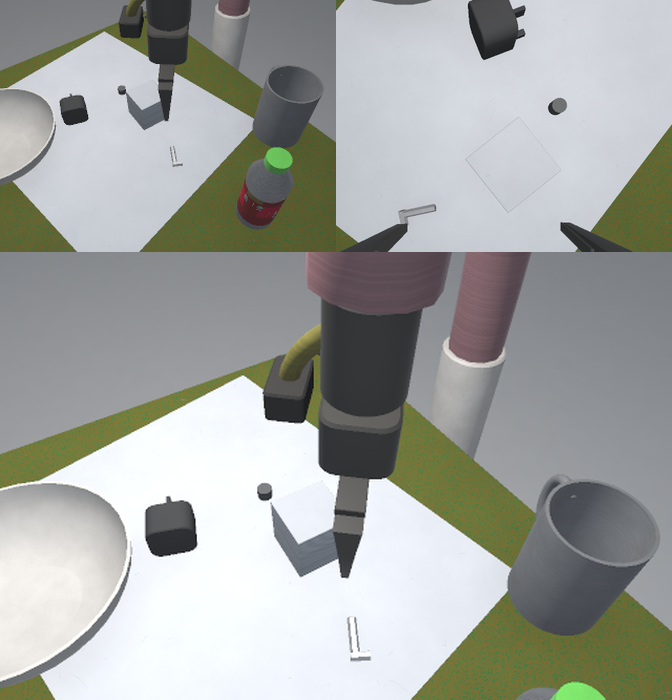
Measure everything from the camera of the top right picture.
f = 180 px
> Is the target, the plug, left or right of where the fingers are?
Right.
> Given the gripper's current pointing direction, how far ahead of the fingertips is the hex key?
Roughly 0.07 m.
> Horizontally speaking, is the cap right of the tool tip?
yes
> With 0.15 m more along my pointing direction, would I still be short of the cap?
no
